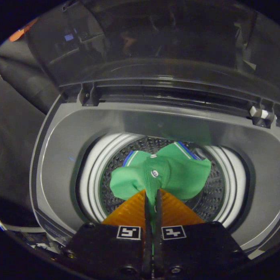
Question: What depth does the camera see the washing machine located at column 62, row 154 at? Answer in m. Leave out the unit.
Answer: 0.186

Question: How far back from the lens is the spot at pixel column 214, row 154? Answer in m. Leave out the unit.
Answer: 0.172

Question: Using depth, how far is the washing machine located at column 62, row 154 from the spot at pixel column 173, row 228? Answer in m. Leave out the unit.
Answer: 0.197

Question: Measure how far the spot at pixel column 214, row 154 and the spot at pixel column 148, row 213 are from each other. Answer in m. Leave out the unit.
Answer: 0.140

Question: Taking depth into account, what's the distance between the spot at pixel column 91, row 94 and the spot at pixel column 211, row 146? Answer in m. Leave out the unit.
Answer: 0.196

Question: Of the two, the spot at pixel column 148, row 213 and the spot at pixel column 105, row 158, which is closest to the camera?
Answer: spot at pixel column 148, row 213

